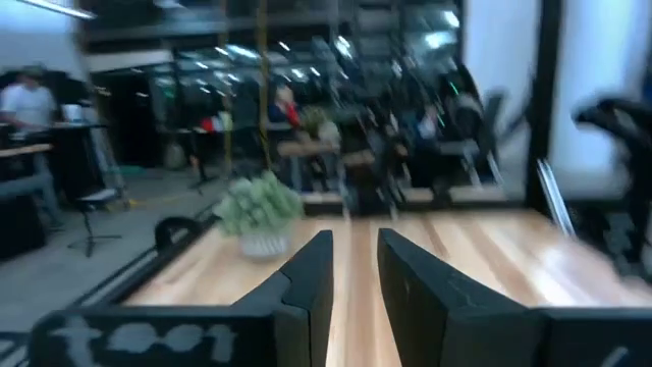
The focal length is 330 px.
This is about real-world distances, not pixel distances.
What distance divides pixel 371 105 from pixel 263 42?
4.191m

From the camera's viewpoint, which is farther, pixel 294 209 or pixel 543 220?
pixel 543 220

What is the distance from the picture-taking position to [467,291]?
6.5 cm

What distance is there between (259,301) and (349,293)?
433 millimetres

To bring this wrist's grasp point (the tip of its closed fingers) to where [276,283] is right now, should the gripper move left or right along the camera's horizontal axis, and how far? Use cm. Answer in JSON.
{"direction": "left", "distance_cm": 2.1}

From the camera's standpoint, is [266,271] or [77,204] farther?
[77,204]

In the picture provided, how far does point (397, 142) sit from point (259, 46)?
4.309 m

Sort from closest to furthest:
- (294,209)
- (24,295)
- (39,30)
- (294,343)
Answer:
(294,343)
(294,209)
(24,295)
(39,30)

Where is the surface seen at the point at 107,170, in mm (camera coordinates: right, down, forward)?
(-2760, -200, 4093)

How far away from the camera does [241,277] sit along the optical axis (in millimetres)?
532

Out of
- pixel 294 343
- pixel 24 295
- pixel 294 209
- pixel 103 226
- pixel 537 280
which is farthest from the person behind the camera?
pixel 103 226

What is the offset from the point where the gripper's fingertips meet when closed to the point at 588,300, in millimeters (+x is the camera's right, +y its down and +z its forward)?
(326, 127, 311)

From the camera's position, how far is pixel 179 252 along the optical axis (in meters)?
0.631

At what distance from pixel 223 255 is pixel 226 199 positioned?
0.119m

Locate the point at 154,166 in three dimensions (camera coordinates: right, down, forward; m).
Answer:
(-2.587, -0.299, 4.888)

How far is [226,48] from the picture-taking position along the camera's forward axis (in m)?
4.403

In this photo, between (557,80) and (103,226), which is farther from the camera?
(103,226)

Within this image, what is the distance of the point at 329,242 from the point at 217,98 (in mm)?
4894

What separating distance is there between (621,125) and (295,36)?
404.0 centimetres

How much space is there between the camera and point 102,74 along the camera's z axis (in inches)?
181.45

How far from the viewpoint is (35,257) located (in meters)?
2.782

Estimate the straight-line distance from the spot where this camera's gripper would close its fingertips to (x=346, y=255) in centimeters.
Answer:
49.0

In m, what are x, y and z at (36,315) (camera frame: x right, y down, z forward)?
(-1.772, 0.781, 1.983)

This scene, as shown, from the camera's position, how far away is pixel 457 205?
2.494 ft

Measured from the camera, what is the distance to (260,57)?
173.68 inches

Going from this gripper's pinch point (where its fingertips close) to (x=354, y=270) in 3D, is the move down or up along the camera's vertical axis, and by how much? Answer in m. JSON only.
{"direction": "down", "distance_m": 0.116}

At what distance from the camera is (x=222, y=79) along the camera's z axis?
14.771 ft
